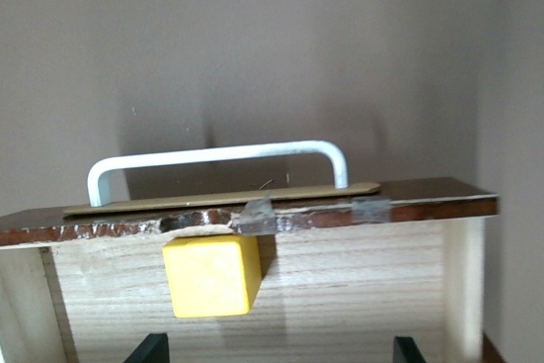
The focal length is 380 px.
Operator: When pixel columns are numbered from the right, which object has the smaller column index, the yellow block at (213, 271) or the handle?
Robot: the yellow block
Operator: If the handle slid straight away from the gripper, which way would it move across this image, right or left?
Robot: left
Operator: A stop to keep the yellow block at (213, 271) from being dragged toward the gripper should go on which side of the yellow block at (213, 271), left or right, in the camera's view?
Robot: right
Operator: Once the picture is rotated 180 degrees, which would have the smaller top-origin y pixel value, the yellow block at (213, 271) or the handle?
Robot: the yellow block
